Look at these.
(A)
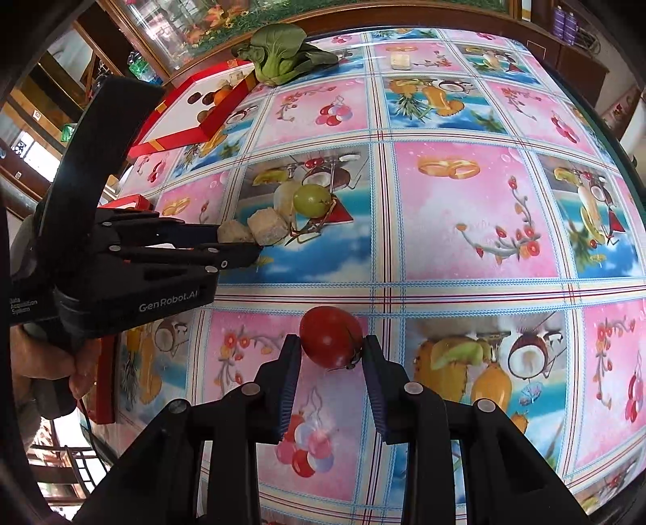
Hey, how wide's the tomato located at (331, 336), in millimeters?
31
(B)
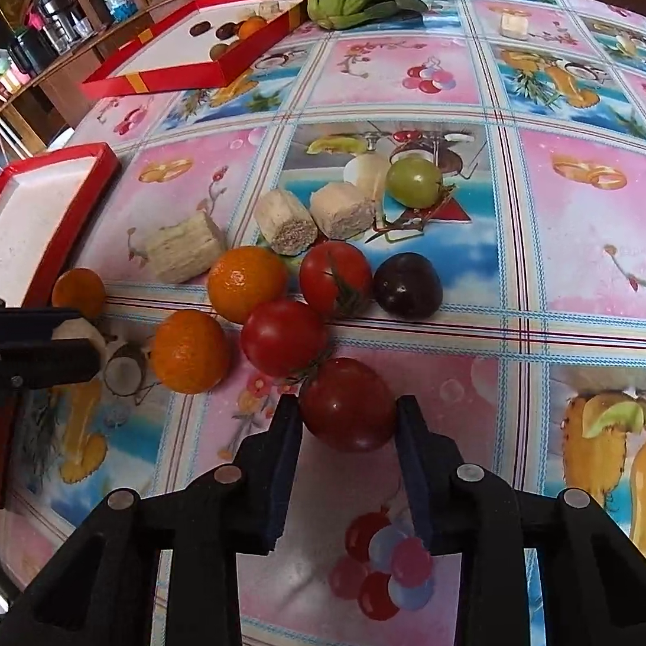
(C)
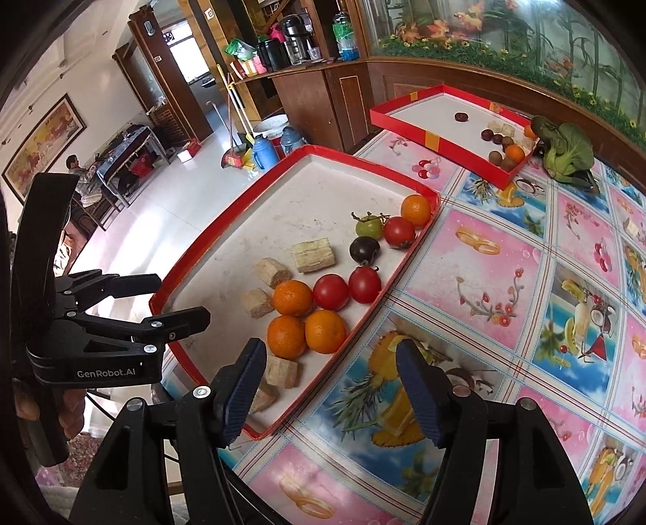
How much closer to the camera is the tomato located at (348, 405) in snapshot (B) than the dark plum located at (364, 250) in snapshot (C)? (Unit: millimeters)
122
